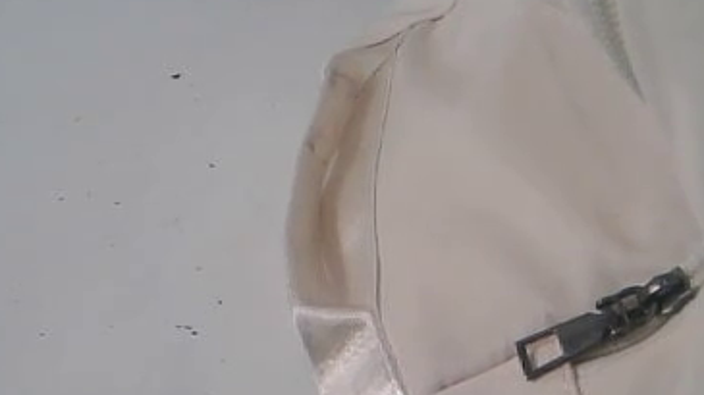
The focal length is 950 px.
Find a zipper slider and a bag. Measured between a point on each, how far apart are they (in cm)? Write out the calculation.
Zipper slider: at (595, 334), depth ~ 19.9 cm
Bag: at (612, 210), depth ~ 21.5 cm
Difference across the image ~ 2.8 cm
Depth difference = 21.5 - 19.9 = 1.6 cm
Straight-line distance = sqrt(difference across the image**2 + depth difference**2) = sqrt(2.8**2 + 1.6**2) = 3.2 cm
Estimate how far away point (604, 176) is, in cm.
22.4
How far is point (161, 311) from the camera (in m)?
0.30
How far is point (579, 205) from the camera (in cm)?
22.2
